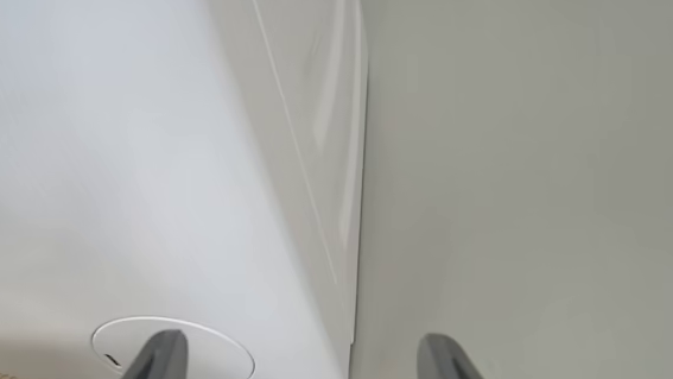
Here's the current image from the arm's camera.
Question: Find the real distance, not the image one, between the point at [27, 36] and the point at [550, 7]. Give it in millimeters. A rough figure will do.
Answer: approx. 591 mm

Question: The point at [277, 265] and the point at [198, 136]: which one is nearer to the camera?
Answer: the point at [198, 136]

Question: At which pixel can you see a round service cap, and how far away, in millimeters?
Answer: [217, 357], 360 mm

